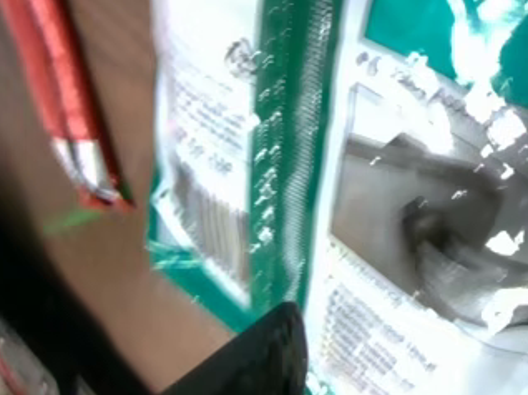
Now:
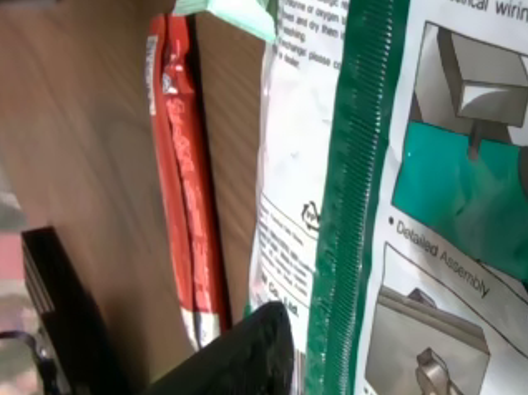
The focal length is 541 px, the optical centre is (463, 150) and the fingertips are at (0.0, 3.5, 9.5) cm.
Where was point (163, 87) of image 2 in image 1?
out of view
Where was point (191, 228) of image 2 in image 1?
[47, 46]
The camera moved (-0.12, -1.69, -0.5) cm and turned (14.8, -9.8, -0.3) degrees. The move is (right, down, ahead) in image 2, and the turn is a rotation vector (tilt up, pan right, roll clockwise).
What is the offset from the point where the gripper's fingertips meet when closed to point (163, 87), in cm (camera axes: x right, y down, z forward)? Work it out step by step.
Match in image 1: out of view, so can't triangulate
Depth ≈ 21.4 cm
Right of the camera = (x - centre x) · depth / focal length = (163 - 463) · 21.4 / 541 = -11.9 cm
Down from the camera = (y - centre y) · depth / focal length = (87 - 150) · 21.4 / 541 = -2.5 cm
Offset = (right, down, depth) - fingertips = (-11.9, -2.5, 21.4) - (0.0, 3.5, 9.5) = (-11.9, -6.0, 11.9) cm
Between the fingers? no
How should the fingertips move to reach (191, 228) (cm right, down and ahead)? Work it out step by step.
Match in image 1: (47, 46)
Lens distortion: small
Without the rotation = (47, 46) rotated by (-14.8, 9.8, 0.3) degrees = (183, 189)
Parallax in y = 189 - 228 = -39 px
Pixels from centre = 189 - 150 = 39 px
Depth = (focal length · move down - pixels from centre · move ahead) / parallax = (541 · (-1.69) - 39 · (-0.5)) / (-39) = (-914.29 - (-19.5)) / (-39) = -894.79 / (-39) = 22.9 cm
Right of the camera = (x - centre x) · depth / focal length = (191 - 463) · 22.9 / 541 = -11.5 cm
Down from the camera = (y - centre y) · depth / focal length = (228 - 150) · 22.9 / 541 = 3.3 cm
Offset = (right, down, depth) - fingertips = (-11.5, 3.3, 22.9) - (0.0, 3.5, 9.5) = (-11.5, -0.2, 13.4) cm
Between the fingers? no
